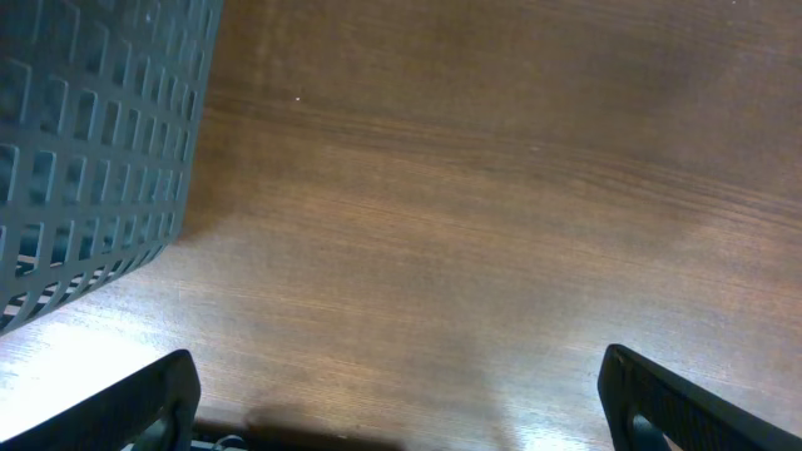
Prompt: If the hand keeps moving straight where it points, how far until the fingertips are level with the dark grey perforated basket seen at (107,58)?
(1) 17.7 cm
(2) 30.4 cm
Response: 1

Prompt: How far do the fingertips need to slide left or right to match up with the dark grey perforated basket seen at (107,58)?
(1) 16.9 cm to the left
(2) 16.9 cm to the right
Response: 1

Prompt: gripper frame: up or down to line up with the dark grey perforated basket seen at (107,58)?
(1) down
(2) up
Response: 2

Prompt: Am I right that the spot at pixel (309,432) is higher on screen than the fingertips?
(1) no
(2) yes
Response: 1

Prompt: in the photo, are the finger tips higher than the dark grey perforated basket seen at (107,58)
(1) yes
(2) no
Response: 2

